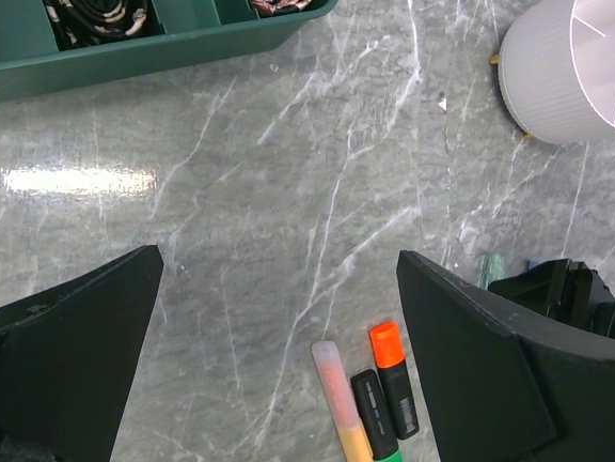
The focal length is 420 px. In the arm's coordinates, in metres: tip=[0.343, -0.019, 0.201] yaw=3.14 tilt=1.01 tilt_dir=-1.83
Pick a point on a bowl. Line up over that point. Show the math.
Bowl: at (552, 77)
Going straight down, the gripper lands at: (198, 248)
Gap right in the image ≈ 0.295 m
Gap up in the image ≈ 0.153 m
Image right, in the arm's axes = (cos(yaw), sin(yaw)) = (cos(3.14), sin(3.14)) = (-1.000, 0.002)
Image up, in the arm's axes = (-sin(yaw), cos(yaw)) = (-0.002, -1.000)
Move = gap right × image right + gap up × image up = 0.295 × (-1.000, 0.002) + 0.153 × (-0.002, -1.000) = (-0.295, -0.152) m
Goal = tip + move = (0.343, -0.019) + (-0.295, -0.152) = (0.048, -0.171) m
Length of the move = √((-0.295)² + (-0.152)²) = 0.332 m
Lined up to begin with (within 0.02 m)? 0.332 ≥ 0.02, so no
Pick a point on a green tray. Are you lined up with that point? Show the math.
Green tray: at (168, 50)
Going straight down, the gripper lands at: (198, 248)
Gap right in the image ≈ -0.032 m
Gap up in the image ≈ 0.124 m
Image right, in the arm's axes = (cos(yaw), sin(yaw)) = (cos(3.14), sin(3.14)) = (-1.000, 0.002)
Image up, in the arm's axes = (-sin(yaw), cos(yaw)) = (-0.002, -1.000)
Move = gap right × image right + gap up × image up = -0.032 × (-1.000, 0.002) + 0.124 × (-0.002, -1.000) = (0.032, -0.124) m
Goal = tip + move = (0.343, -0.019) + (0.032, -0.124) = (0.375, -0.143) m
Length of the move = √(0.032² + (-0.124)²) = 0.128 m
Lined up (within 0.02 m)? 0.128 ≥ 0.02, so no
